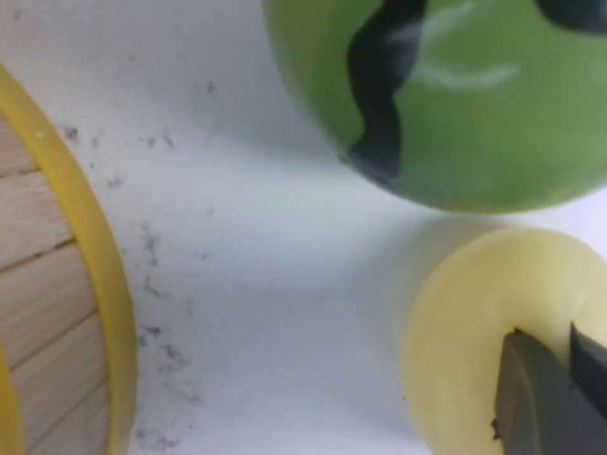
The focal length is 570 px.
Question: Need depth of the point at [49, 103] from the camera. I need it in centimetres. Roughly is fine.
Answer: 14 centimetres

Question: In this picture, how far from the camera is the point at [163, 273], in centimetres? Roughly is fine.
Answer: 15 centimetres

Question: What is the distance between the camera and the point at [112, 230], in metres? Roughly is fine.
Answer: 0.15 metres

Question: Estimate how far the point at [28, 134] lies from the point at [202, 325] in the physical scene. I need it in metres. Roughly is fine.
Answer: 0.06 metres

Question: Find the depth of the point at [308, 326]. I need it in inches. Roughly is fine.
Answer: 6 inches

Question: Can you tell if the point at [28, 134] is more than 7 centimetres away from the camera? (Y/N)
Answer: Y

